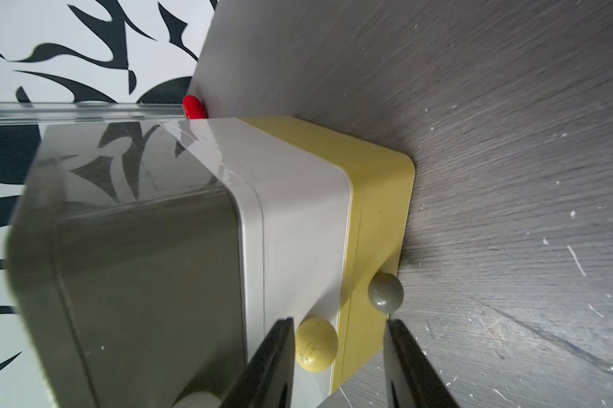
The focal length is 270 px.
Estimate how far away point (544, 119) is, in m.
0.15
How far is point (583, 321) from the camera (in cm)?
15.4
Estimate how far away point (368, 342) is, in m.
0.25
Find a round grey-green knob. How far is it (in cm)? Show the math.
Position in the image: (385, 289)
Edge pixels: (370, 282), (402, 303)
Size in pixels = √((402 - 370)² + (303 - 282)²) = 38 px
Actual size ≈ 2.8 cm
Depth = focal length · actual size / size in pixels = 270 · 2.8 / 38 = 19.9 cm
